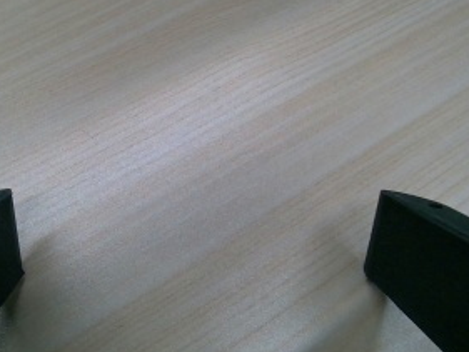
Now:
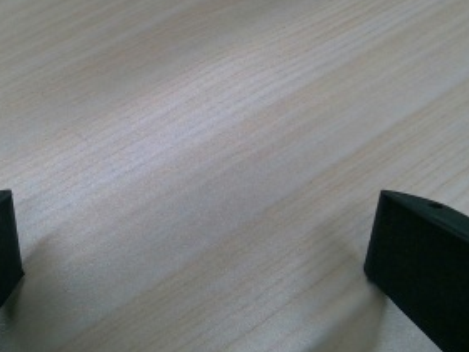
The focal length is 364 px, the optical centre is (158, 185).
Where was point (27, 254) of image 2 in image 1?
[33, 251]
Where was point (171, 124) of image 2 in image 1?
[178, 123]
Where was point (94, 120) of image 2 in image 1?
[102, 118]
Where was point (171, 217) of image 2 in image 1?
[178, 216]
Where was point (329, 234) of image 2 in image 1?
[336, 235]
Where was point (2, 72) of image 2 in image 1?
[11, 69]
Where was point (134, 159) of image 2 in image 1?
[141, 157]
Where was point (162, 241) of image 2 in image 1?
[169, 239]
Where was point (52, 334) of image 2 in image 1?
[58, 330]
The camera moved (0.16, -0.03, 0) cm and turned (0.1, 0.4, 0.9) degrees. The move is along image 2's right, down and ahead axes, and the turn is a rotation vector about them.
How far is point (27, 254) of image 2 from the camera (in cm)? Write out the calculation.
Match in image 1: (33, 251)
Lens distortion: small
With the camera's turn undone = (33, 251) rotated by (-0.1, -0.4, -0.9) degrees = (31, 254)
Shift in x = 31 - 27 = 4 px, too small to triangulate
Depth ≈ 10.4 cm
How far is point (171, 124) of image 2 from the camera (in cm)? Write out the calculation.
Match in image 1: (178, 123)
Lens distortion: small
With the camera's turn undone = (178, 123) rotated by (-0.1, -0.4, -0.9) degrees = (174, 123)
Shift in x = 174 - 171 = 3 px, too small to triangulate
Depth ≈ 12.2 cm
